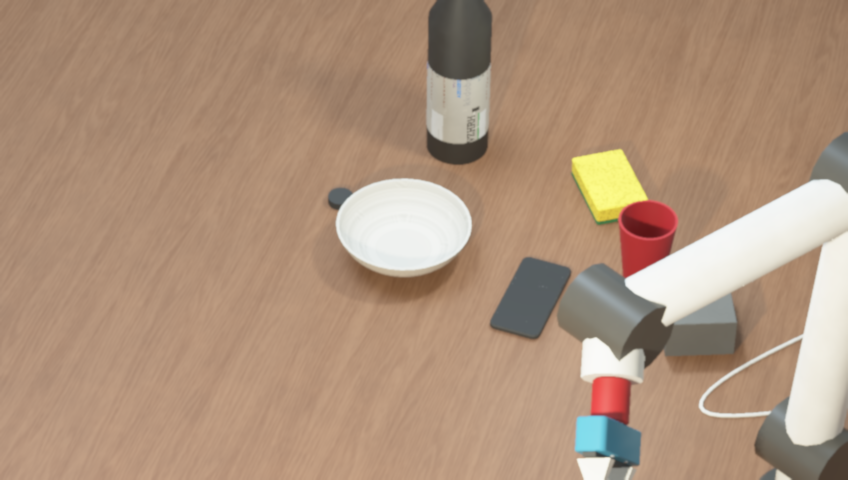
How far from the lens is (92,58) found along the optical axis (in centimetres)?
427.7

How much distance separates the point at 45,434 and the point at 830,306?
3.379 feet

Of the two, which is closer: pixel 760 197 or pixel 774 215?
pixel 774 215

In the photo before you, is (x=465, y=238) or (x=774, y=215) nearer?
(x=774, y=215)

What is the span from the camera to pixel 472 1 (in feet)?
12.950

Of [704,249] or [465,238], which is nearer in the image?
[704,249]

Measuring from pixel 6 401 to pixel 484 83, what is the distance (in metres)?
0.802

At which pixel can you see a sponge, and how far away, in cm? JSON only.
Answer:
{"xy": [606, 184], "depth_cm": 403.9}

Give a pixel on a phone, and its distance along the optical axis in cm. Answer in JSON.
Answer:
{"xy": [530, 298], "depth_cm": 390.1}

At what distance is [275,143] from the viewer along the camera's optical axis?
13.587 ft

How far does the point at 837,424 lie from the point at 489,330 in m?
0.567

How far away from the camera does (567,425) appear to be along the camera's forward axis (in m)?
3.740

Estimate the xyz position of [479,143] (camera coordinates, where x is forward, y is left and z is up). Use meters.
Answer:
(4.101, -0.078, 0.136)

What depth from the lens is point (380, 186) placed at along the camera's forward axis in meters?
4.009

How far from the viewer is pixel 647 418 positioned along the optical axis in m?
3.751

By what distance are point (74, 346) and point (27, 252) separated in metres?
0.198

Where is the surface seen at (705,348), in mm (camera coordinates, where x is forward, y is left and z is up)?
(3828, -370, -143)

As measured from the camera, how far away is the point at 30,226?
400.7 centimetres

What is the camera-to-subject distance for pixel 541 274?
3936mm
